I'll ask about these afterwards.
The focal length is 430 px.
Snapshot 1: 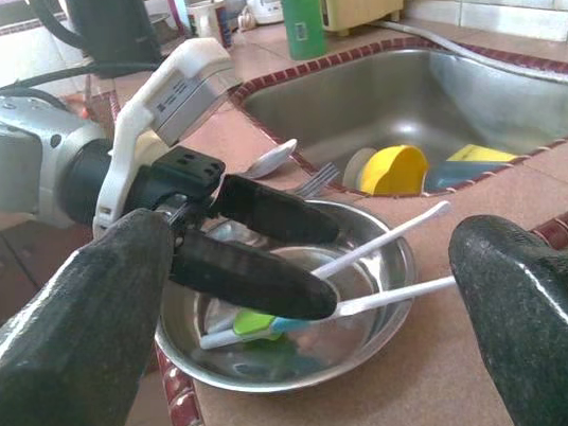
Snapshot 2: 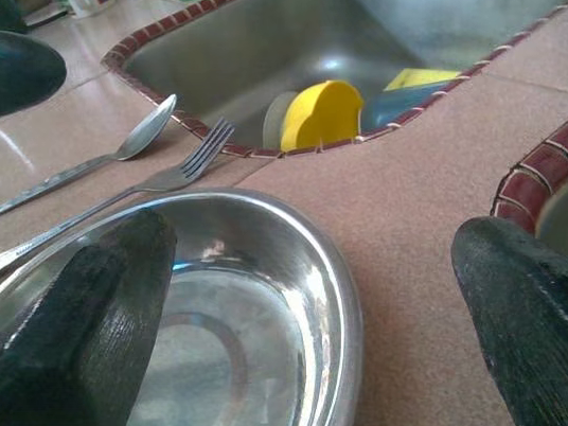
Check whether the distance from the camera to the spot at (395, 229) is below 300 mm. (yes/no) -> Yes.
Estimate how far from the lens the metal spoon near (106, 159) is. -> 278 mm.
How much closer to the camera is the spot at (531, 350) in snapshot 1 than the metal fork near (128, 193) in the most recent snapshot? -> 171 mm.
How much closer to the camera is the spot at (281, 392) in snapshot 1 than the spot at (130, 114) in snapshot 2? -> 140 mm.
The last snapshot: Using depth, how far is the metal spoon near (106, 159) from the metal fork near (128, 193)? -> 54 mm.
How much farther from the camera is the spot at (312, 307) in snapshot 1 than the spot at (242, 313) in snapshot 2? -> 27 mm.
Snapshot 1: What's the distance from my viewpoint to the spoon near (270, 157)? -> 378 mm.
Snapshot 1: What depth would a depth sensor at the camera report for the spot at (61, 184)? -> 222 mm.
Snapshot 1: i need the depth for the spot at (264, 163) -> 379 mm.
